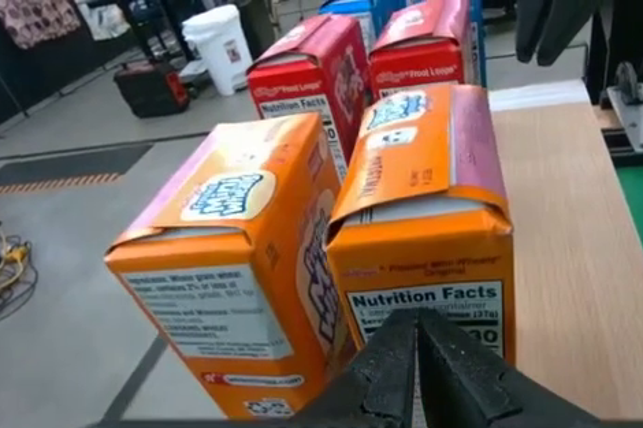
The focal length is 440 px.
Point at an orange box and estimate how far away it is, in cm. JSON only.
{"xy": [420, 245], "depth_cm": 9.3}
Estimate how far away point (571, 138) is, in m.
0.332
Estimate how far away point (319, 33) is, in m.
0.226
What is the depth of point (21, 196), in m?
2.961
